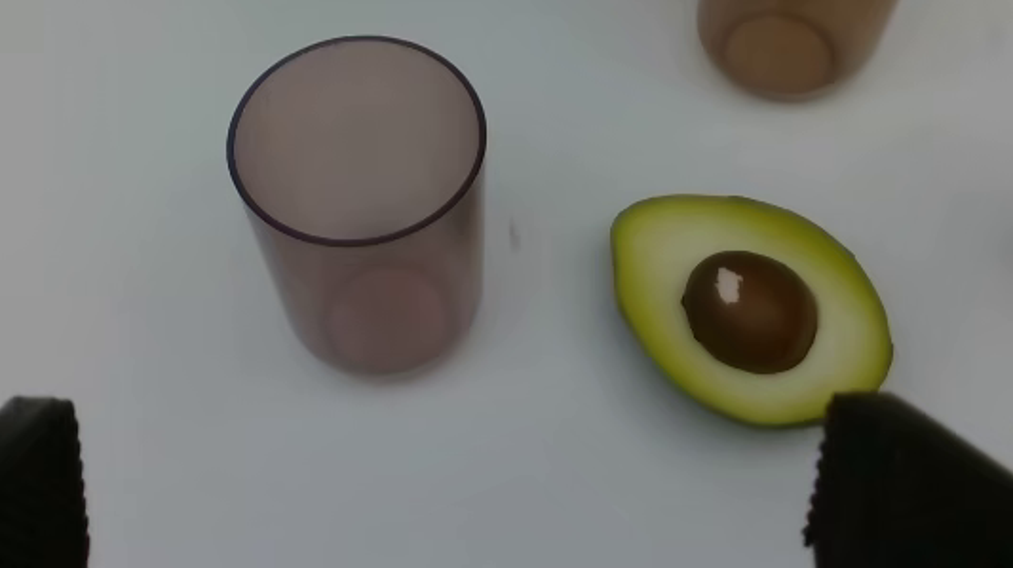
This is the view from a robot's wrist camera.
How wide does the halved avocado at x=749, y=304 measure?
7.6 centimeters

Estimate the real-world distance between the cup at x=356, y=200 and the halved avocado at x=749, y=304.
13.3 centimeters

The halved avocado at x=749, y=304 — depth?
34.1 centimeters

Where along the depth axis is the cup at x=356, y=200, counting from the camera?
39.5 centimeters

